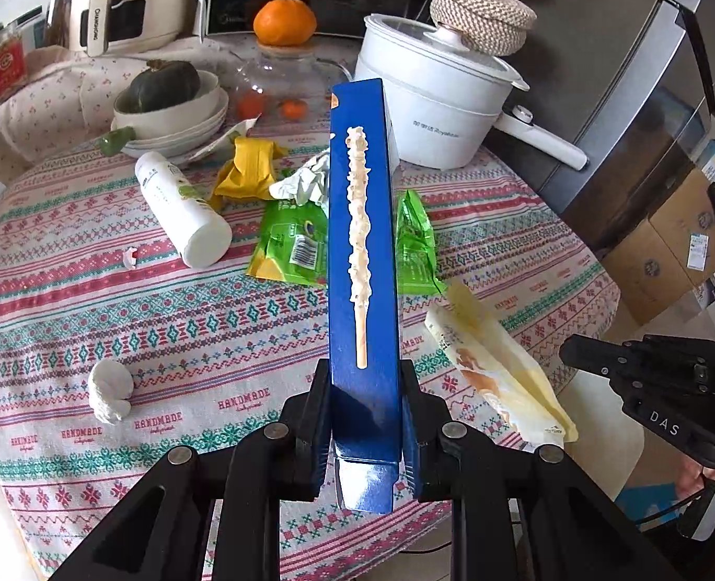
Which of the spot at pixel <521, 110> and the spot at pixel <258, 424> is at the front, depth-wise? I'd say the spot at pixel <258, 424>.
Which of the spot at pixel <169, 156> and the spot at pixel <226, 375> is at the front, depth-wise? I'd say the spot at pixel <226, 375>.
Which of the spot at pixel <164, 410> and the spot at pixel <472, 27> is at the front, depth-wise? I'd say the spot at pixel <164, 410>.
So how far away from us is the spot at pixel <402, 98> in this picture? 0.354 meters, roughly.
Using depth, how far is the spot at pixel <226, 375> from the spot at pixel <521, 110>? I get 0.537 meters.
